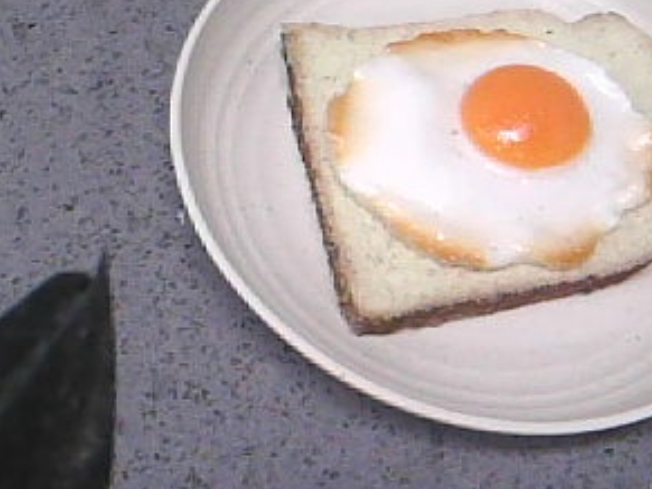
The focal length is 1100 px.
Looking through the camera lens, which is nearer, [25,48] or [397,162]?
[397,162]

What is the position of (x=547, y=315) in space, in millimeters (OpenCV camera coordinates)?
(66, 21, 333)

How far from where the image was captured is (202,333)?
32.1 cm

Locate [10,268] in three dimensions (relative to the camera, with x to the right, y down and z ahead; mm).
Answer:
(-89, 6, 324)

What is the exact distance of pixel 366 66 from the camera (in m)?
0.343

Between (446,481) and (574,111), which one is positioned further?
(574,111)

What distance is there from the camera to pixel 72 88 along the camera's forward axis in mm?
358

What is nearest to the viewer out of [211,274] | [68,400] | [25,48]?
[68,400]

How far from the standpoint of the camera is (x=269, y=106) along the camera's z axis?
0.358 m

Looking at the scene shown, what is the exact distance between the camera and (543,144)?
333mm

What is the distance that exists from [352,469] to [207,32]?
0.458 ft

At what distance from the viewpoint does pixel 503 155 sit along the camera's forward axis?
1.085 feet

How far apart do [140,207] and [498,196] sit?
0.355ft

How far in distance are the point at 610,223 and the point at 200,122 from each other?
5.05 inches

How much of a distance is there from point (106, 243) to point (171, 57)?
0.242 ft

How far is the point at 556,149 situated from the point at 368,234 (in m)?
0.065

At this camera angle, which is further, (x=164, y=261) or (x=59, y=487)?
(x=164, y=261)

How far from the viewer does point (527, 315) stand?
0.332 meters

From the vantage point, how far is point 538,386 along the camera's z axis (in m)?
0.318

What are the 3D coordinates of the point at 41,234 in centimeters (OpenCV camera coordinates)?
(-8.3, -0.4, 33.0)

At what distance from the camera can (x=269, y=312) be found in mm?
302

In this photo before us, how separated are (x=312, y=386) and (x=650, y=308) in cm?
10.6

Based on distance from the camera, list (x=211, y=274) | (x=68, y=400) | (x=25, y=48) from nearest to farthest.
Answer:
(x=68, y=400) → (x=211, y=274) → (x=25, y=48)
